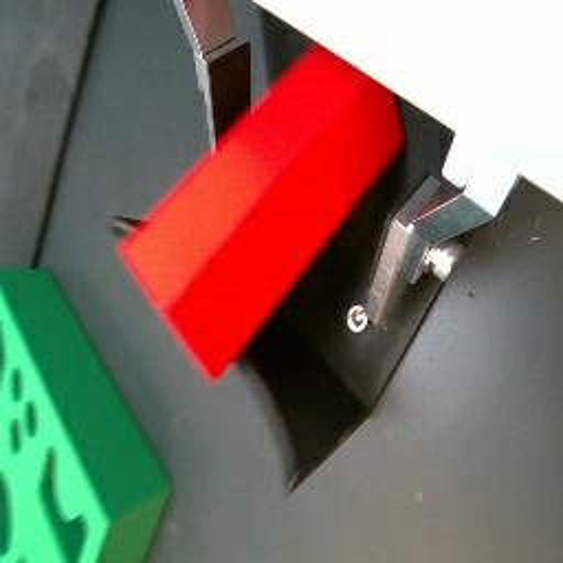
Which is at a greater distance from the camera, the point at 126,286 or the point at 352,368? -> The point at 126,286 is the more distant one.
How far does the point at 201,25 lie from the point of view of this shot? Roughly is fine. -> The point at 201,25 sits about 12 cm away.
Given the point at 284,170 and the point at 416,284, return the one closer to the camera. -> The nearer one is the point at 284,170.
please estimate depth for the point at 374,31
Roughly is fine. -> I'd say 8 cm.
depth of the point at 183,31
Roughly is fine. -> Around 24 cm.
